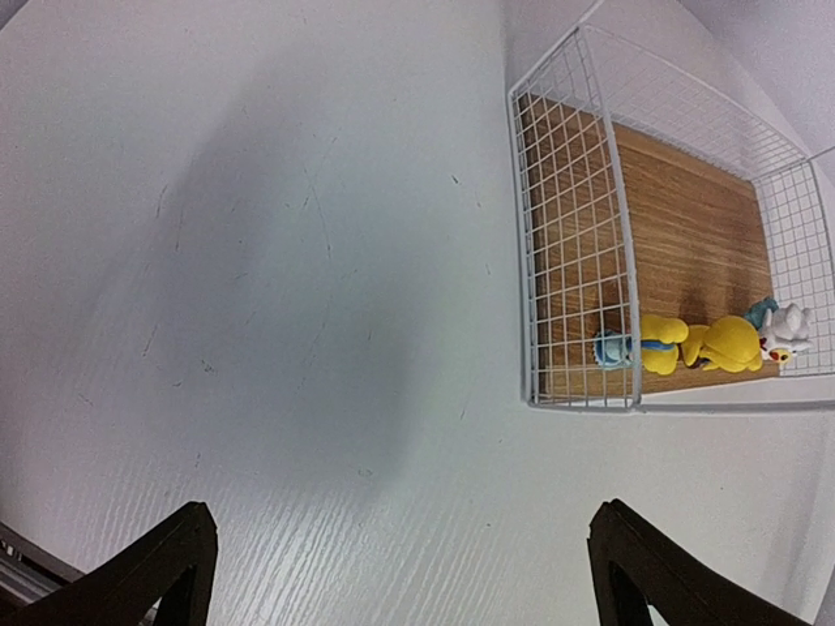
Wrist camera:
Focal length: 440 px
Q1. How much left-right adjustment before the fingers are lined up with the yellow toy at pixel column 726, row 344? Roughly is fine.
A1. 199 mm right or so.

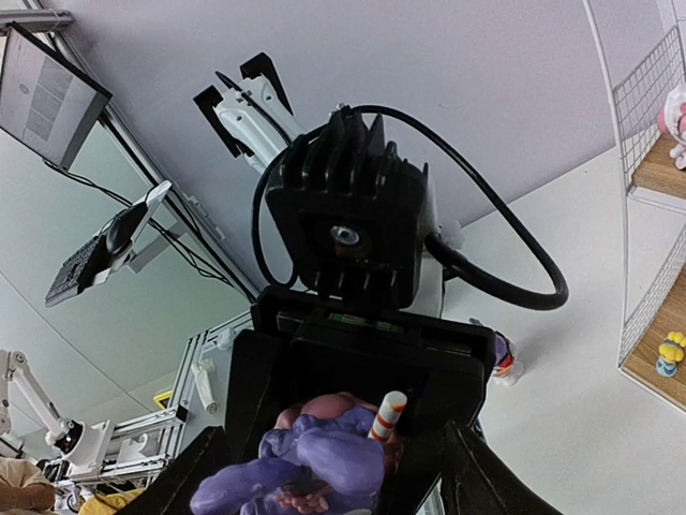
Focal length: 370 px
Q2. How much left-right adjustment before the fingers are lined up with the purple long-eared bunny at pixel column 329, row 453? Roughly is fine.
A2. 1 mm left or so.

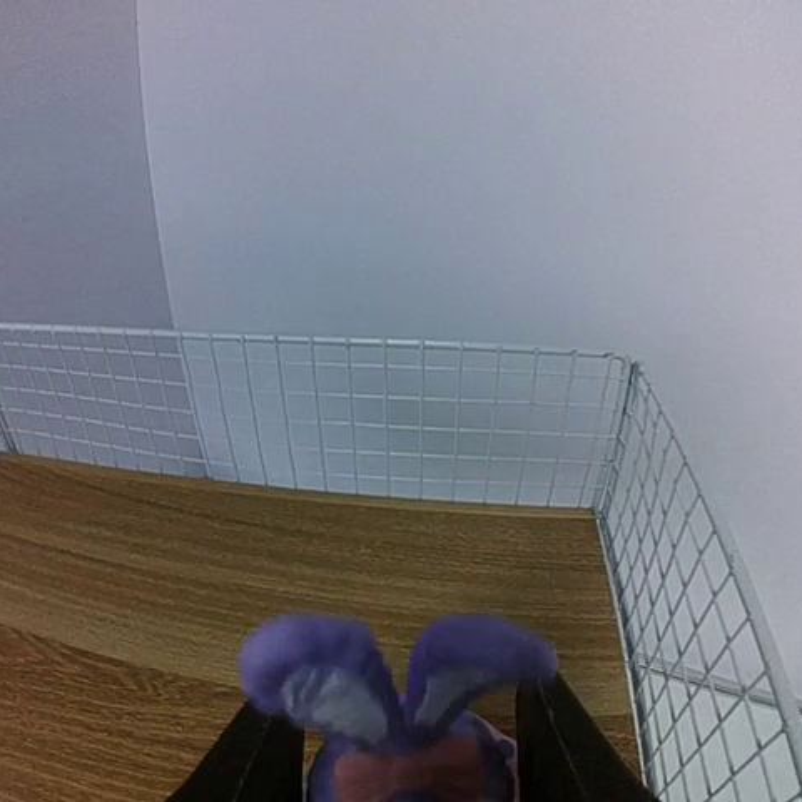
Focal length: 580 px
Q3. How much left-right adjustment before the fingers are lined up with the purple ear at pixel column 468, row 655? Roughly is fine.
A3. 9 mm right or so.

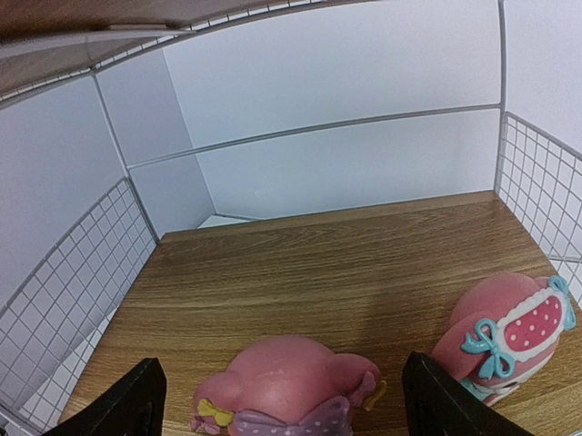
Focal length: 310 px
Q4. How much left-right adjustment before the fingers are lined up with the pink toy figurine at pixel column 506, row 326? Roughly is fine.
A4. 62 mm right or so.

